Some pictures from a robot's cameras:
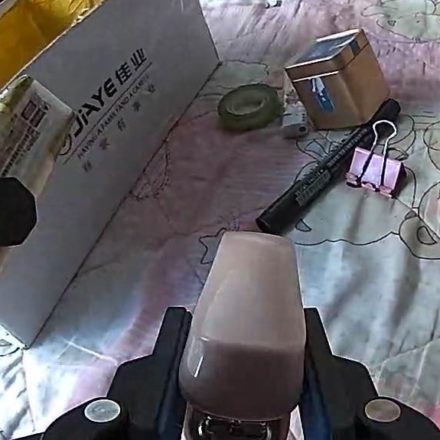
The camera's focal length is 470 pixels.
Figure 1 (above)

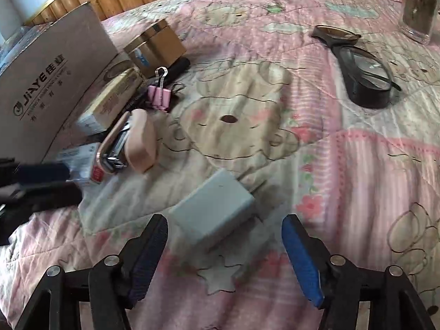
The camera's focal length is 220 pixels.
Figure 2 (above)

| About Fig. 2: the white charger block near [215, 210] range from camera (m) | 0.11 |
